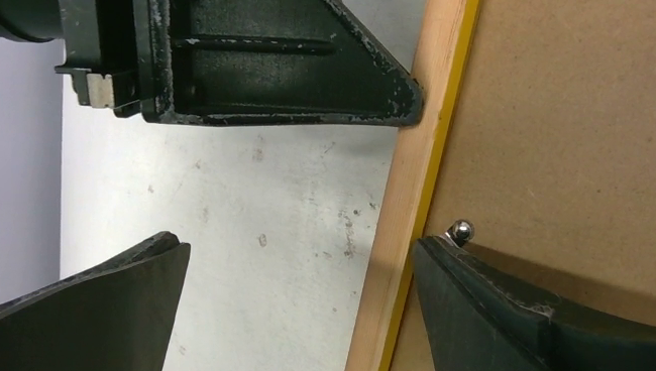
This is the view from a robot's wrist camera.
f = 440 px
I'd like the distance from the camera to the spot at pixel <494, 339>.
Estimated at 9.0 centimetres.

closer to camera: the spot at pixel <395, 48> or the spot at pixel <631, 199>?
The spot at pixel <631, 199> is closer.

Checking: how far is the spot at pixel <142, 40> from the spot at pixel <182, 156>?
Roughly 18.3 centimetres.

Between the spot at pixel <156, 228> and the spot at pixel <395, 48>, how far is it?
They're about 23.1 centimetres apart.

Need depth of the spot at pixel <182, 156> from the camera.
Maybe 29.4 centimetres.

